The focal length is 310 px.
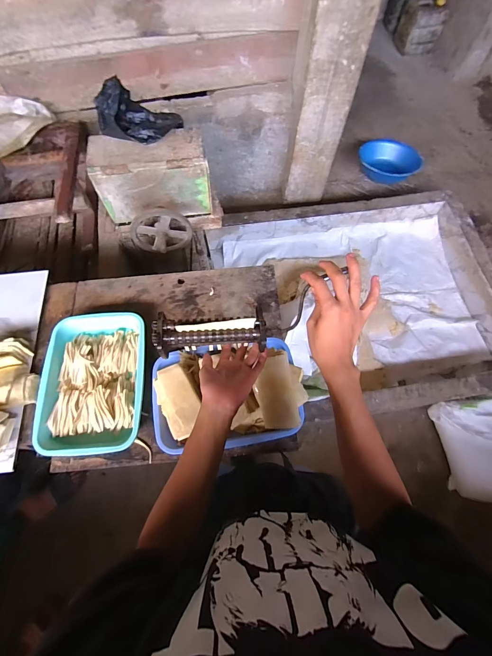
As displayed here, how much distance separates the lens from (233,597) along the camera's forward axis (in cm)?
27.0

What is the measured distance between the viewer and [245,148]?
5.773ft

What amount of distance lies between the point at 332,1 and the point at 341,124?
47.3cm

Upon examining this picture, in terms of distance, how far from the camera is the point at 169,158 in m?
0.916

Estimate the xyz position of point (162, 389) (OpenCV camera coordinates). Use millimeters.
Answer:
(-169, 125, 631)

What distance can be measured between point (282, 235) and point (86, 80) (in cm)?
115.4

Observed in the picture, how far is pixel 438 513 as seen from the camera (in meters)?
1.366

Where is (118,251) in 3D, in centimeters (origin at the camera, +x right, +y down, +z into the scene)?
(-47.2, -28.3, 115.0)

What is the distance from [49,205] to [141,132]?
59.4 centimetres

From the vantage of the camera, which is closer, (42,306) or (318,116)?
(42,306)

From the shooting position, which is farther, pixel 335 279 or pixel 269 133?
pixel 269 133

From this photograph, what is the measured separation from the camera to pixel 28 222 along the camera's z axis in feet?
4.601

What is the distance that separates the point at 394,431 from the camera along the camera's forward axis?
1492 millimetres

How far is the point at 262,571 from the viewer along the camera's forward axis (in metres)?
0.314

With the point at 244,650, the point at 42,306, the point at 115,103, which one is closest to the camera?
the point at 244,650

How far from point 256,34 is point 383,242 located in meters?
1.218

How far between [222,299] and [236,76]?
4.347 ft

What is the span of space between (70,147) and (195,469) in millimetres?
1353

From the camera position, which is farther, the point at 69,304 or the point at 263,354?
the point at 69,304

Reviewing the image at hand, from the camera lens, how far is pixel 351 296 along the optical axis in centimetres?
44.8

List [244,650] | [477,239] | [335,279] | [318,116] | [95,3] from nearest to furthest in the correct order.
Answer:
[244,650] → [335,279] → [95,3] → [318,116] → [477,239]

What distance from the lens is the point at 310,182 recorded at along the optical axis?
6.159 feet

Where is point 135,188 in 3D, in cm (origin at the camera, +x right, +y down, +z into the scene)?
(-35.2, -44.2, 98.8)
